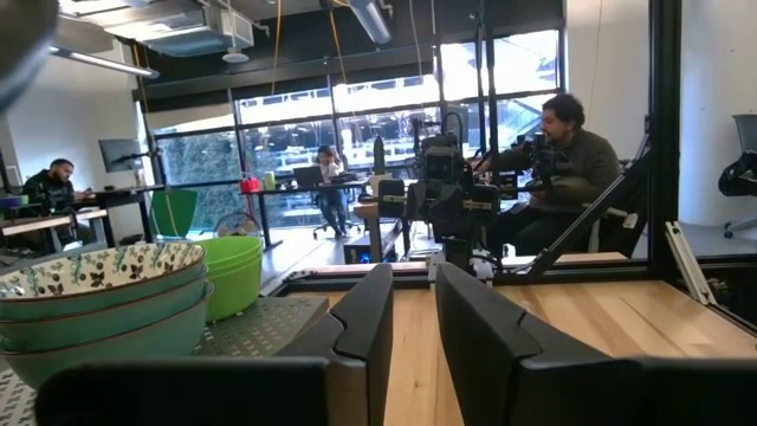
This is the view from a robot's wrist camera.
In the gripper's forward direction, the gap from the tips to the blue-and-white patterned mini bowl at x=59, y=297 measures 74 millimetres.
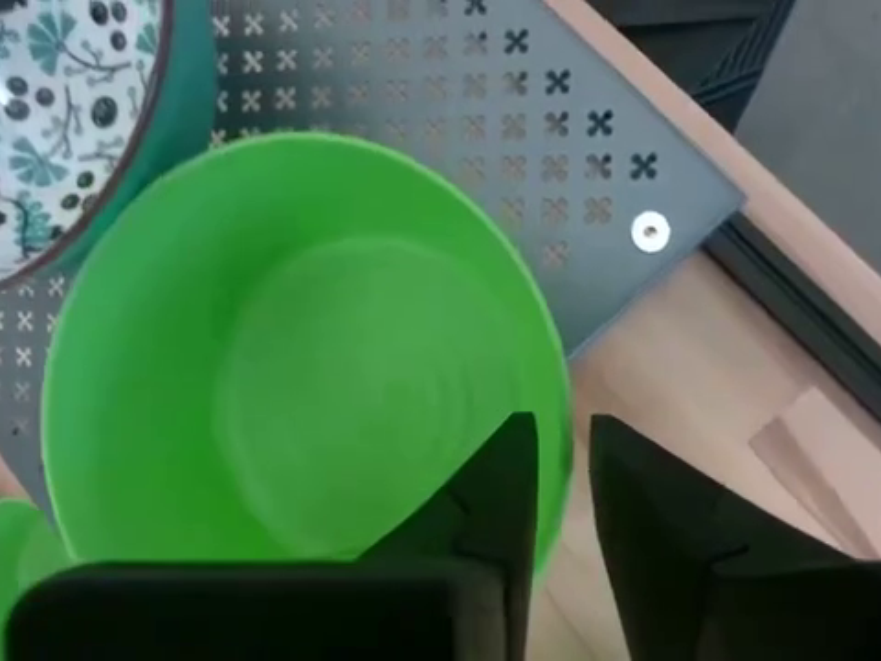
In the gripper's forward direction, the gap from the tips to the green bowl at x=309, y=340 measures 50 millimetres.
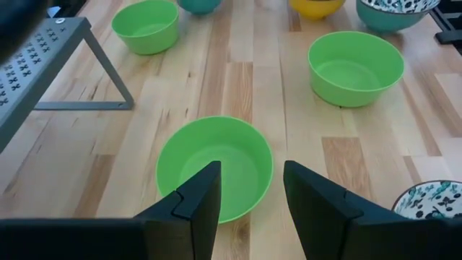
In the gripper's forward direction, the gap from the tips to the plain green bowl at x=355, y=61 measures 276 millimetres.
